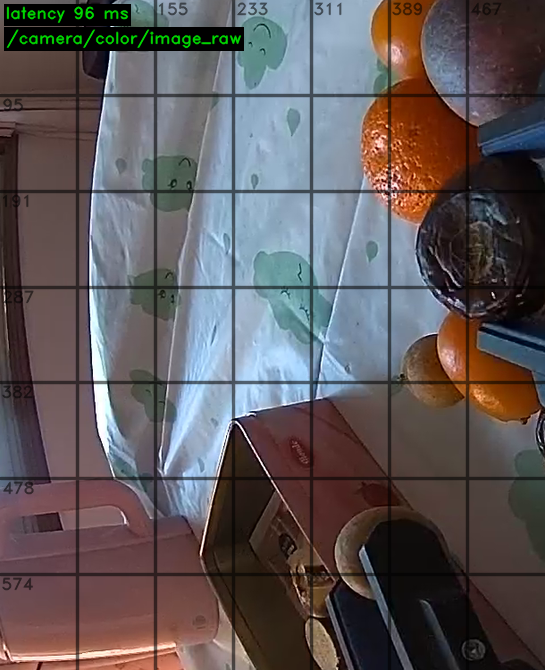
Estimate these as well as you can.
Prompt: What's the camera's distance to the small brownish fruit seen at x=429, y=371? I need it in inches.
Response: 6.8 inches.

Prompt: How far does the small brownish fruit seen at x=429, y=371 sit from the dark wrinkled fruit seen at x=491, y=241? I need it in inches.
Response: 3.0 inches.

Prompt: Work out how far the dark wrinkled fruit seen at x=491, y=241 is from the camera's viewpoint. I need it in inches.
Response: 4.0 inches.

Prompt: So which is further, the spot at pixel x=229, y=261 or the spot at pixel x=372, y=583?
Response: The spot at pixel x=229, y=261.

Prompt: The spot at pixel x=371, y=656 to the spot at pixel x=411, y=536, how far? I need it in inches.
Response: 1.6 inches.

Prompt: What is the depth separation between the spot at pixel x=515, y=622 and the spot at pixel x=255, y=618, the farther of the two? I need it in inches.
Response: 5.5 inches.

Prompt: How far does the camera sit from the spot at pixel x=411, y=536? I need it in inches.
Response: 4.6 inches.

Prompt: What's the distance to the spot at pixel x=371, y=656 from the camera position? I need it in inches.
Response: 4.9 inches.

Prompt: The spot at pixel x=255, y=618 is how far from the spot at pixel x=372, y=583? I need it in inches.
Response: 9.3 inches.

